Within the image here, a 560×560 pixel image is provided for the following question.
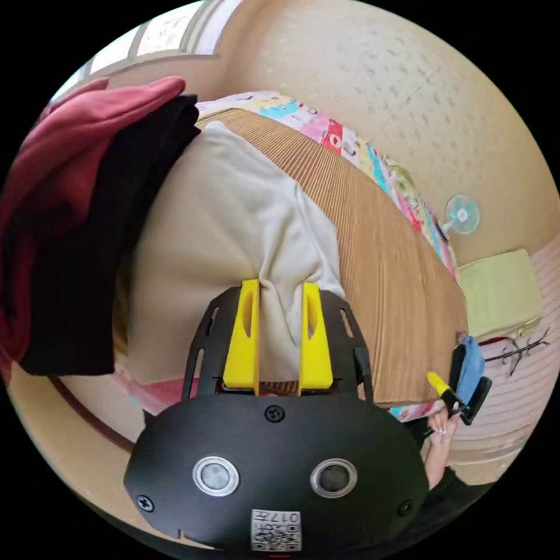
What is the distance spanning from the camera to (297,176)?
36.6 centimetres

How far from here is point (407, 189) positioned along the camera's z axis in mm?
814

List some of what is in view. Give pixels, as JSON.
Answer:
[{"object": "bamboo mat", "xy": [379, 263]}, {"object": "white long sleeve", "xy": [233, 233]}]
